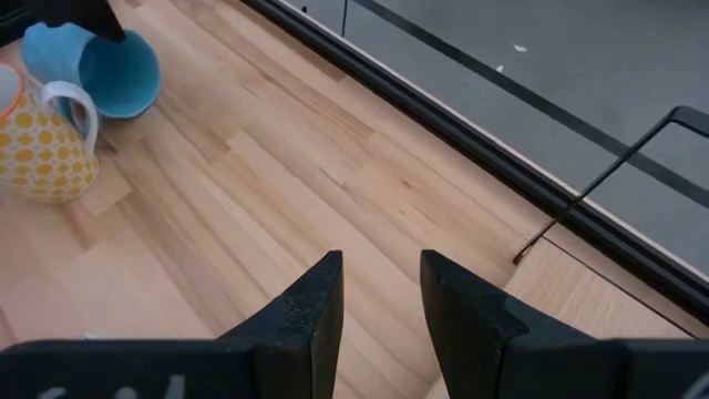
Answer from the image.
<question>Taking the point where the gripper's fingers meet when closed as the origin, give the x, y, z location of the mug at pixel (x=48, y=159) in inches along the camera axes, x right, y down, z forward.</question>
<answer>(-10.2, -2.1, 7.1)</answer>
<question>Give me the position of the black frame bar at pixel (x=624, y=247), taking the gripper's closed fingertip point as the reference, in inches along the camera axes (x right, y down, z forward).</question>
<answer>(8.4, 0.7, 7.3)</answer>
